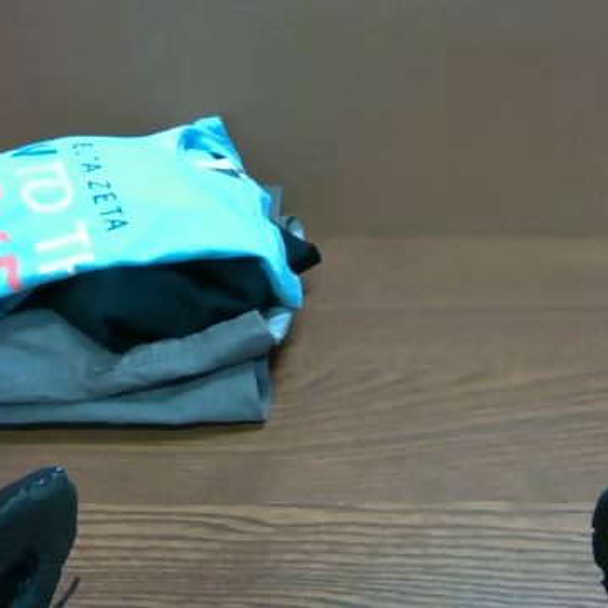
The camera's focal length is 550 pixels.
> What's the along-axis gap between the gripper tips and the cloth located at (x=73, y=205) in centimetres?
Roughly 28 cm
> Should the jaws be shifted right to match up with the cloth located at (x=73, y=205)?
No
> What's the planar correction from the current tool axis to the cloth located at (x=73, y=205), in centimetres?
Left by 18 cm, then down by 3 cm
